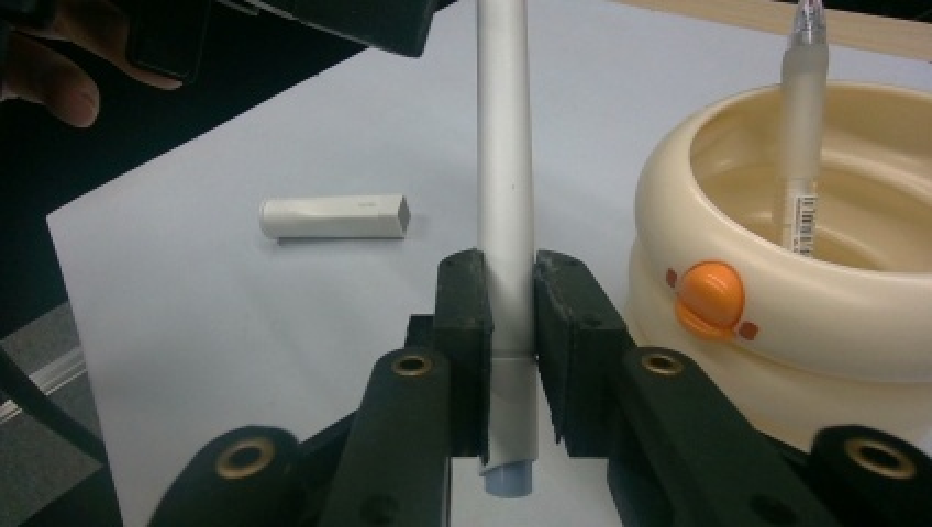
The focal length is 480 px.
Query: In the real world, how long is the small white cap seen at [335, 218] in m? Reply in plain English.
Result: Roughly 0.091 metres at its longest.
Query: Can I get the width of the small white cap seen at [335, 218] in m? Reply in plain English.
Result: I'd say 0.025 metres.
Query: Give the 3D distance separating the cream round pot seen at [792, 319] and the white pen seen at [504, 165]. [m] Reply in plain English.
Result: About 0.076 metres, straight-line.
